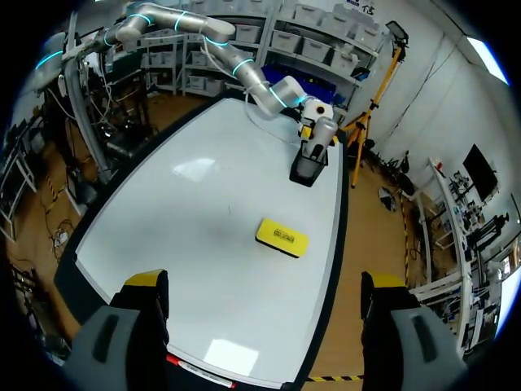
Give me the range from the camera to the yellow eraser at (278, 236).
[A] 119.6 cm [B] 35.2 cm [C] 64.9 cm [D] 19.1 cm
[B] 35.2 cm
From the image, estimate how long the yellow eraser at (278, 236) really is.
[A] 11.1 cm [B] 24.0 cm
[A] 11.1 cm
